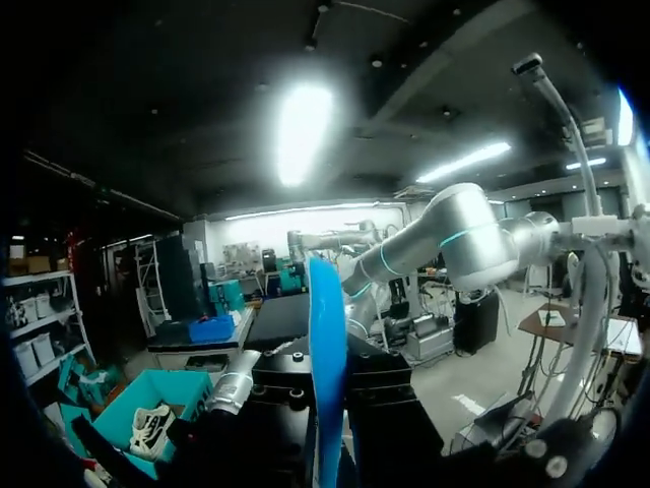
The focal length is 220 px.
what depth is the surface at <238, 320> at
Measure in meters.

1.45 meters.

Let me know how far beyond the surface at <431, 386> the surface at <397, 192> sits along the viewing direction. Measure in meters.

3.92 meters.

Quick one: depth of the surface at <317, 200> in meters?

5.22 meters.

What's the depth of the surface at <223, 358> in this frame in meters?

1.37 meters.

